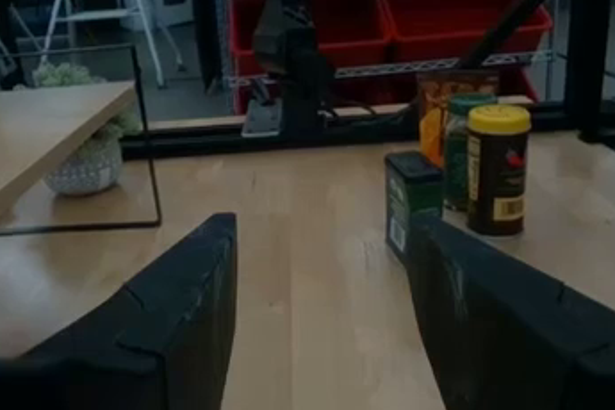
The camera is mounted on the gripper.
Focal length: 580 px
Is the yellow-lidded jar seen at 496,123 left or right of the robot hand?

For the yellow-lidded jar, it's right.

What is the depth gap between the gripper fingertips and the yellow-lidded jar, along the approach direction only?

36.0 cm from the fingertips.

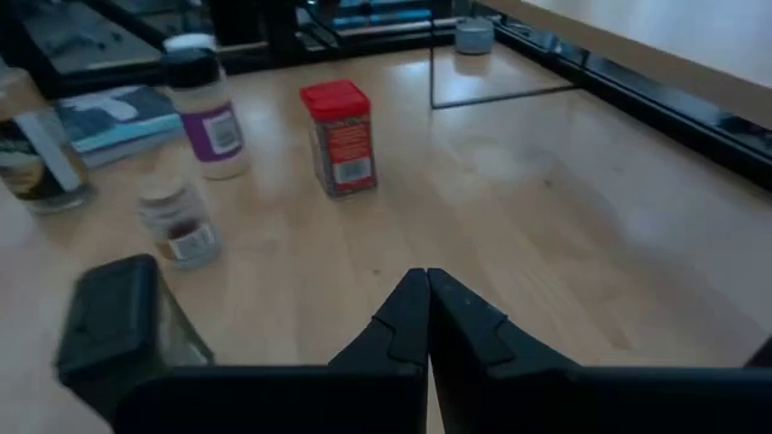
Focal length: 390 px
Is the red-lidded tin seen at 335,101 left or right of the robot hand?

For the red-lidded tin, it's left.

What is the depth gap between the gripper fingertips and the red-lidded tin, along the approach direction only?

22.3 cm from the fingertips.

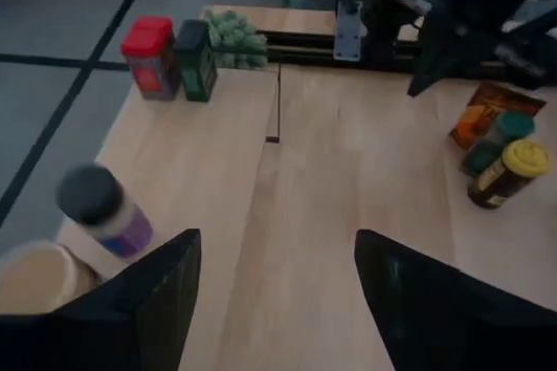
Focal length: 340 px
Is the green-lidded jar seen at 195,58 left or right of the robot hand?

For the green-lidded jar seen at 195,58, it's left.

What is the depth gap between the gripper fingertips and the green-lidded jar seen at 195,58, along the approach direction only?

31.4 cm from the fingertips.

